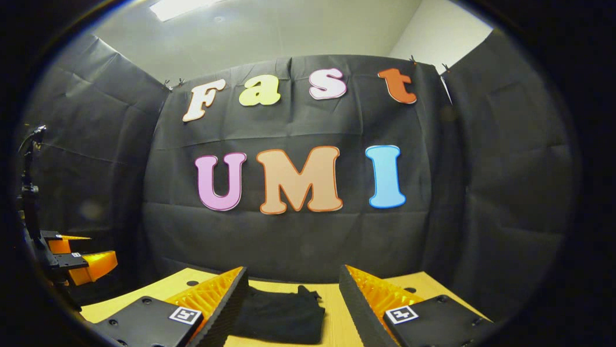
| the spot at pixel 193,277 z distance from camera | 62.3cm. |
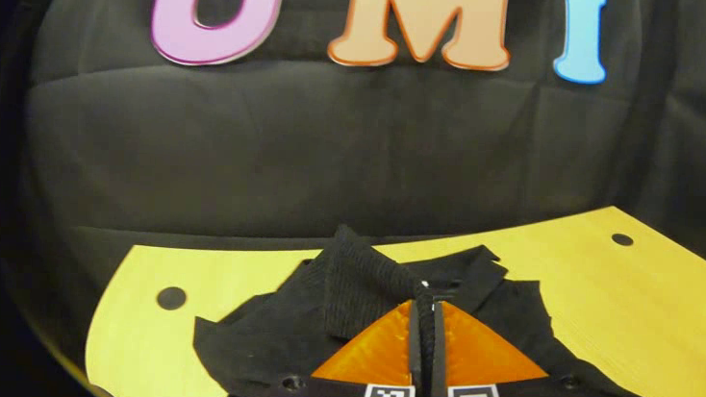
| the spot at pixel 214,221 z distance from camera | 55.7cm. |
